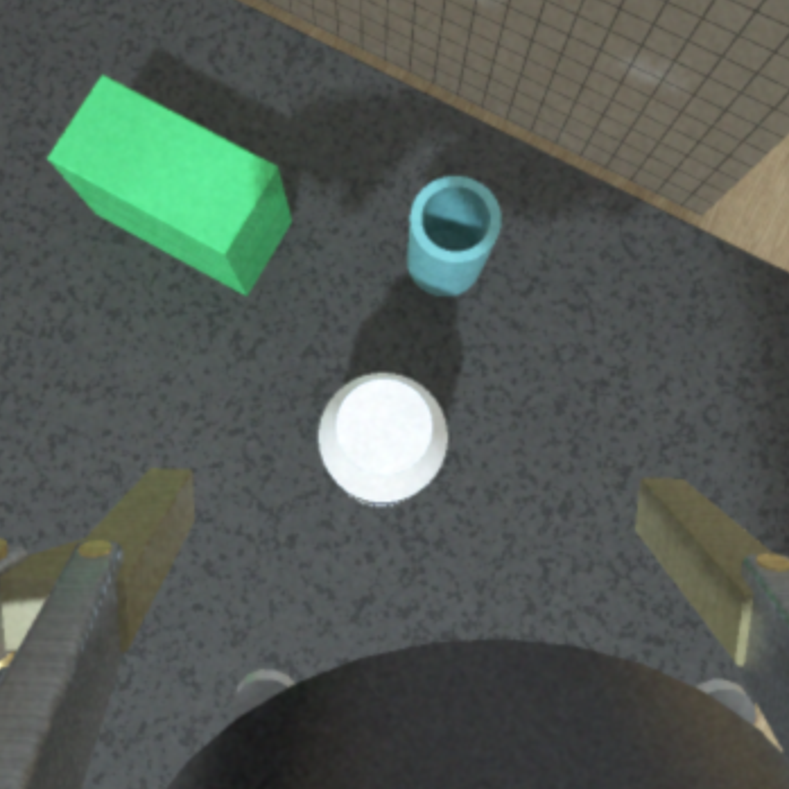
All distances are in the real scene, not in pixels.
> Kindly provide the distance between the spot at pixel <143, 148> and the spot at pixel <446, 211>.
123 millimetres.
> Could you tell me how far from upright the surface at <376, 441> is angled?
90°.
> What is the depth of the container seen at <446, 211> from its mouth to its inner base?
47 millimetres.
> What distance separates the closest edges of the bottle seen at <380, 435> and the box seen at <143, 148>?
68 millimetres.
